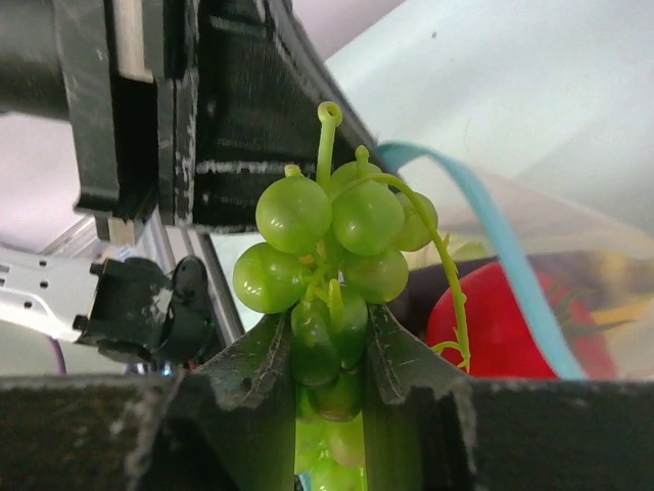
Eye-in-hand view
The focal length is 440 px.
Comparing how far the spot at 224,130 and the spot at 497,289 are from the camera, the farther is the spot at 497,289.
The scene depth at the spot at 153,228 is 24 inches.
Between the spot at 255,333 and the spot at 304,164, the more distant from the lens is the spot at 304,164.
Seen from the camera, the spot at 120,73 lies at a depth of 4 inches.
The spot at 301,180 lies at roughly 4 inches from the camera.
